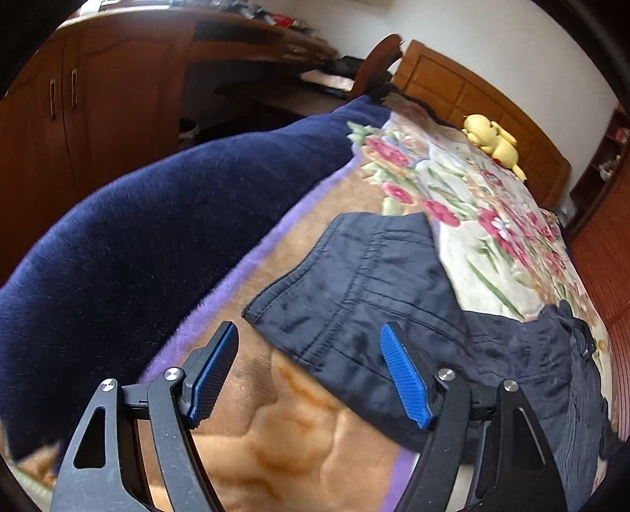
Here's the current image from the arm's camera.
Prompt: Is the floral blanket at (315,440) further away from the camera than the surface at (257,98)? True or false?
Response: False.

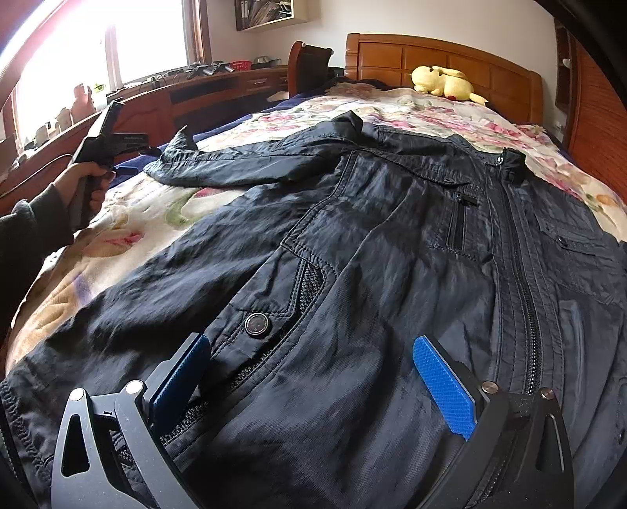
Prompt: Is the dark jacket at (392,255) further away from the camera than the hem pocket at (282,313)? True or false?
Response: True.

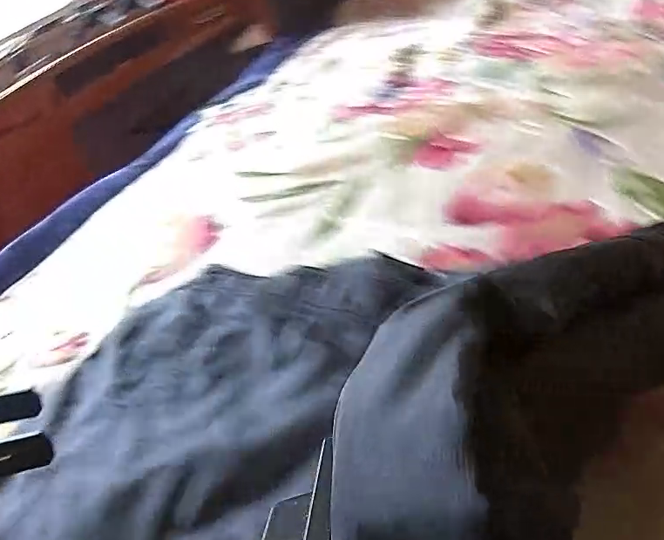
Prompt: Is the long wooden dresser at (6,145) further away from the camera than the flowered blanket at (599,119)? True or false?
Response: True.

